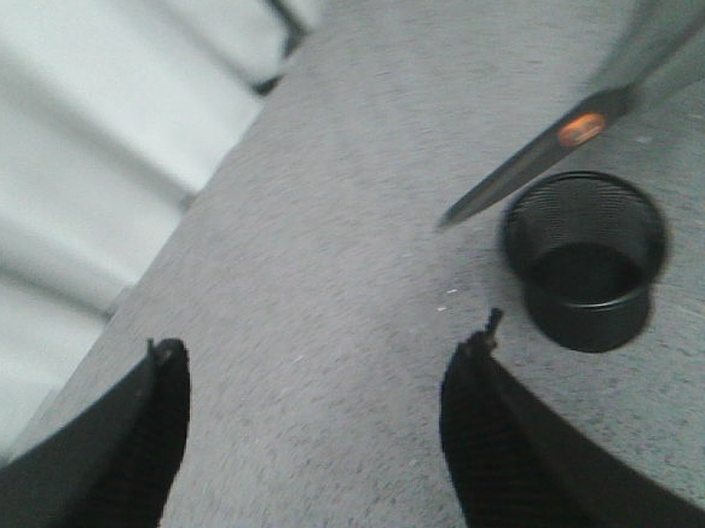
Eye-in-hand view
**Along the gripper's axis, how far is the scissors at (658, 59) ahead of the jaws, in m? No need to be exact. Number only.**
0.11

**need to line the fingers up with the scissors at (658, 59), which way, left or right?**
right

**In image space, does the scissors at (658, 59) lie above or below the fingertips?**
above

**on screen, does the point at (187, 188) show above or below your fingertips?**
above

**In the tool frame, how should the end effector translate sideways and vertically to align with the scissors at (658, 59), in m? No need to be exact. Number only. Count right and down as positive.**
[0.12, -0.05]

